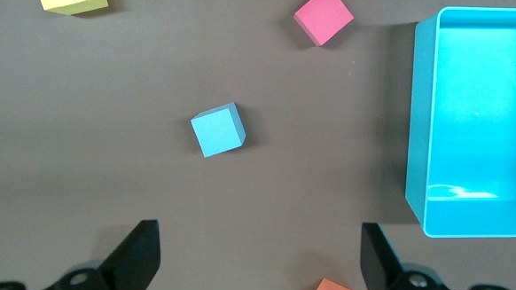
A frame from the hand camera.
Taking the sky-blue block at pixel (x=217, y=126) as the fixed target, in which direction, right or left, must the table block at pixel (x=324, y=15) travel within the frame?
Answer:
Left.
Quick one: in the image, is the table block at pixel (x=324, y=15) down or up from the sky-blue block at pixel (x=217, y=126)?
Answer:
Up.
